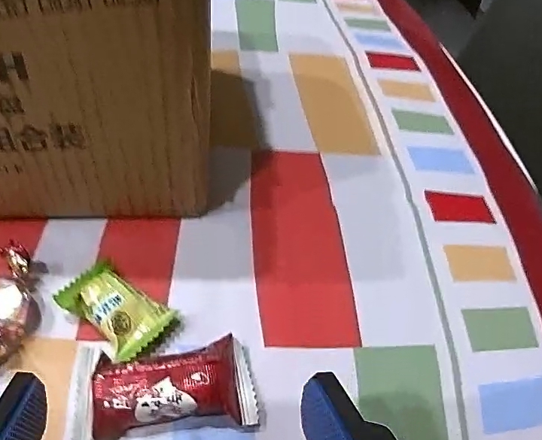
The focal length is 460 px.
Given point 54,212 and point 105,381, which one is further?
point 54,212

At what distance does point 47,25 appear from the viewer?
0.129m

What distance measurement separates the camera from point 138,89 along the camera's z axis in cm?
15.5

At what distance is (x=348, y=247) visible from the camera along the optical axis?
0.713 feet

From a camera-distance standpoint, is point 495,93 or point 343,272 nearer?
point 343,272

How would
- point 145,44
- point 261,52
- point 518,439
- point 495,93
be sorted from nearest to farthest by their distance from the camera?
point 145,44 → point 518,439 → point 261,52 → point 495,93

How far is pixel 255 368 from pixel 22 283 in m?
0.101

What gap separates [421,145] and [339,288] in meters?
0.123

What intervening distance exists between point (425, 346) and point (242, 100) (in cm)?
18.2

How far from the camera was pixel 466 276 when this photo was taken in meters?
0.214

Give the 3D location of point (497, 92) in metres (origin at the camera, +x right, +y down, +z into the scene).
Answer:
(0.364, -0.200, 0.651)

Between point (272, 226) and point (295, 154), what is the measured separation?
0.179 ft

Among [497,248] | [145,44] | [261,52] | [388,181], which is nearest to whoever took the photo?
[145,44]

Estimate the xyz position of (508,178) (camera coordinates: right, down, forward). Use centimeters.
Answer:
(15.3, -2.8, 26.8)

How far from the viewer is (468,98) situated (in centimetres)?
32.4

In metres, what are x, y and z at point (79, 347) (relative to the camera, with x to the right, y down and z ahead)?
(-0.075, 0.051, 0.168)

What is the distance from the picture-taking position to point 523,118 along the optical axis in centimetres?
60.5

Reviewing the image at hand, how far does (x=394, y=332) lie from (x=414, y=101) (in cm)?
18.2

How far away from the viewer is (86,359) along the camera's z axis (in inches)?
6.46

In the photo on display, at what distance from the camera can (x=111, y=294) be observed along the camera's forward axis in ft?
0.555

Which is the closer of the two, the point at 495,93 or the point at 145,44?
the point at 145,44

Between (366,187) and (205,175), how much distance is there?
9.3 cm

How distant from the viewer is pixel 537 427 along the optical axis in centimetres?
16.6
